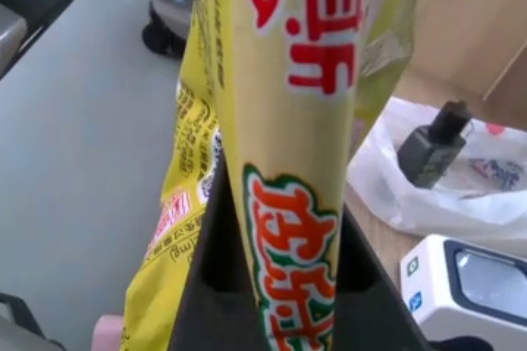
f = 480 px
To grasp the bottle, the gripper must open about 0.05 m.
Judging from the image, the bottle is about 0.10 m long.
